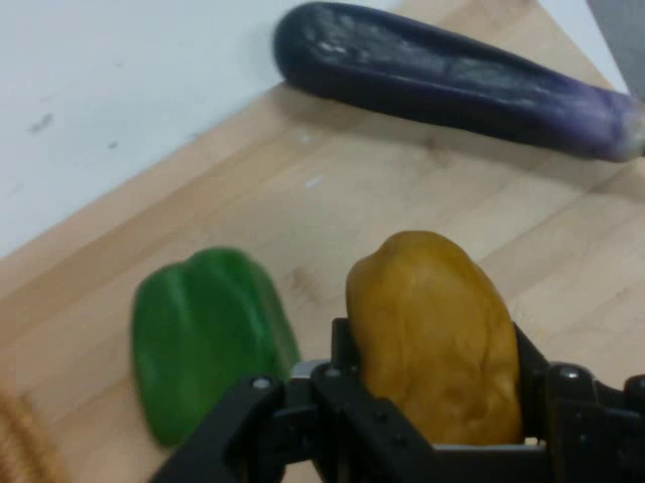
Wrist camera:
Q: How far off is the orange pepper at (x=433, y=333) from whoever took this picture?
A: ~14.7 centimetres
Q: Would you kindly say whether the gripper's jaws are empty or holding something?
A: Holding something
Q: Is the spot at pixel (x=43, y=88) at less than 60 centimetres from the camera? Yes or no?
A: yes
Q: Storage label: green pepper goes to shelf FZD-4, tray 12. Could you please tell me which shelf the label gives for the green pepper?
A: Shelf FZD-4
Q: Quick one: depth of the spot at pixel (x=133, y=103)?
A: ~34.3 centimetres
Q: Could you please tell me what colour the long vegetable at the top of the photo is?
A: It is dark purple, almost black in places.
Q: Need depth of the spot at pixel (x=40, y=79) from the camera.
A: ~35.1 centimetres
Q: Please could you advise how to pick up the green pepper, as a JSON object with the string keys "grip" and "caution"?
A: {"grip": "Close the jaws gently around its sides", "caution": "Avoid squeezing hard, as it could be dented or slip"}
